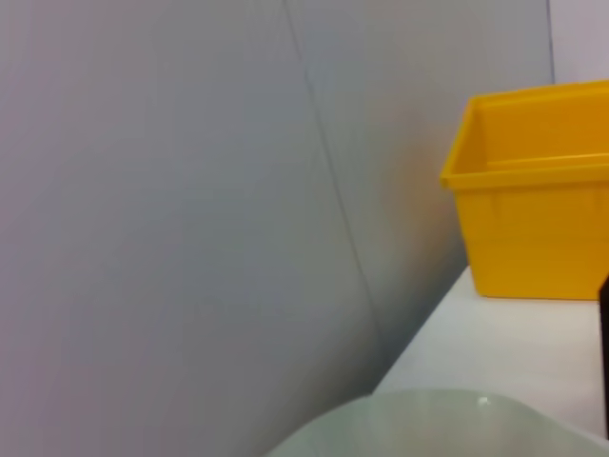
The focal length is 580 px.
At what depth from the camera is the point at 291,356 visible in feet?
1.29

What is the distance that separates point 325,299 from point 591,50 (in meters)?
0.46

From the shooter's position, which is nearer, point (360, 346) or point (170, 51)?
point (170, 51)

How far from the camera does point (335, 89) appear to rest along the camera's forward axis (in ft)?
1.30

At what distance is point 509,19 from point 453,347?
34.5cm

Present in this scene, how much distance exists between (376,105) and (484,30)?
0.602 ft

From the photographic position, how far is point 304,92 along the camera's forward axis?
14.73 inches

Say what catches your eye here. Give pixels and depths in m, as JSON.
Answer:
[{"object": "trash can", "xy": [533, 208], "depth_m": 0.399}]

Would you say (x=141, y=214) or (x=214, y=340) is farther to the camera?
(x=214, y=340)

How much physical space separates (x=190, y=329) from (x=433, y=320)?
0.21m

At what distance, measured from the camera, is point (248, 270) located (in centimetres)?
35.5

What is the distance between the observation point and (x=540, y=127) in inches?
19.24

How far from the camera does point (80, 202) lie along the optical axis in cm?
27.1

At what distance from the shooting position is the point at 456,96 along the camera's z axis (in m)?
0.52

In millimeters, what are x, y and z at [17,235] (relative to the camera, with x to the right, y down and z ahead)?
(-120, 2, 251)

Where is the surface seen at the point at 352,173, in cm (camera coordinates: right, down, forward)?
(4.0, -4.1, 42.2)

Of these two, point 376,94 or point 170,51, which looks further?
point 376,94

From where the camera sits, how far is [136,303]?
0.30 metres
